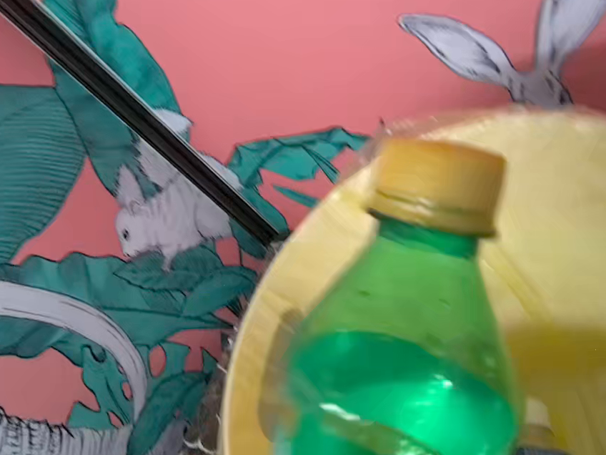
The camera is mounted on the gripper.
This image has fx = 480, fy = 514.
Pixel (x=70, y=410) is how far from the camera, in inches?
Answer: Maybe 26.1 in.
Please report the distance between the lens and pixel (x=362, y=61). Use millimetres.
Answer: It's about 490 mm away.
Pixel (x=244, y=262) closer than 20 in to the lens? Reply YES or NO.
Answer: NO
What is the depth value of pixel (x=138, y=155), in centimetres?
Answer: Estimated at 74.5 cm.
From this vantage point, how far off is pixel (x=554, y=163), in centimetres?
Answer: Pixel (x=554, y=163) sits about 26.9 cm away.
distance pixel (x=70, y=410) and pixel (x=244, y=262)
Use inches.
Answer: They're about 14.5 in apart.
